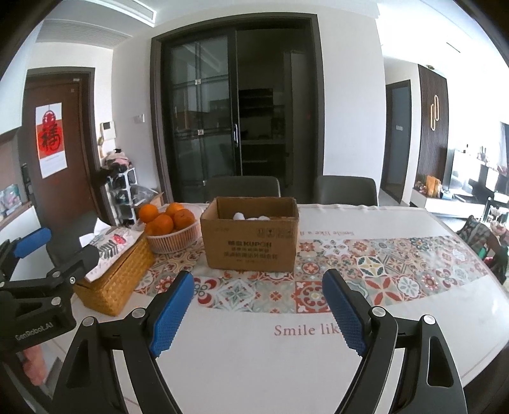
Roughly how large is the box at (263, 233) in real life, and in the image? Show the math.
Actual span ≈ 22.7 cm
Endpoints: (202, 233), (298, 234)
Span in pixels = √((298 − 202)² + (234 − 233)²) = 96 px
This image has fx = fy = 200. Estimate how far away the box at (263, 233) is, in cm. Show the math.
Depth = focal length × actual span / span in pixels = 200 × 22.7 / 96 = 47.3 cm
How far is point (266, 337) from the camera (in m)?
0.329
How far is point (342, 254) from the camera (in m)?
0.541
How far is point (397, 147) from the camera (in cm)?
252.9
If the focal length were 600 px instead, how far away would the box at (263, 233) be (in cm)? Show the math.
Depth = focal length × actual span / span in pixels = 600 × 22.7 / 96 = 141.9 cm
